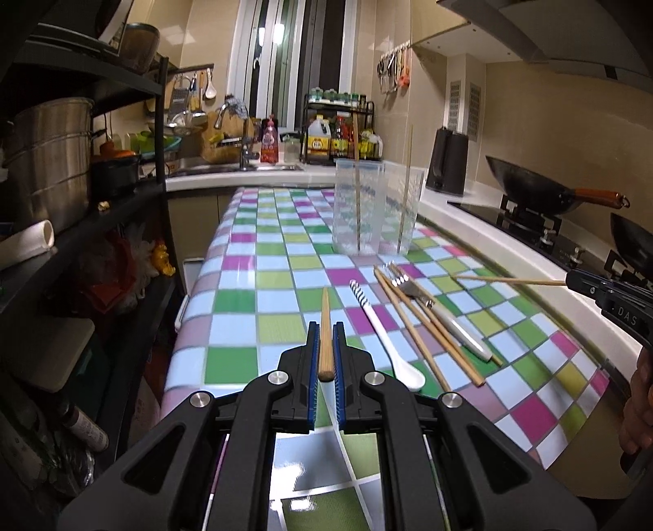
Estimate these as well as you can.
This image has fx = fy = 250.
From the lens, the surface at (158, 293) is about seventy-eight centimetres away.
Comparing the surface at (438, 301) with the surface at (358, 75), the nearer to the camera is the surface at (438, 301).
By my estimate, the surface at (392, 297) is thirty-one centimetres from the camera.
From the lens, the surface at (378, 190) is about thirty-nine centimetres away.
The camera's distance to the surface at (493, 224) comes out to fifty-one centimetres.
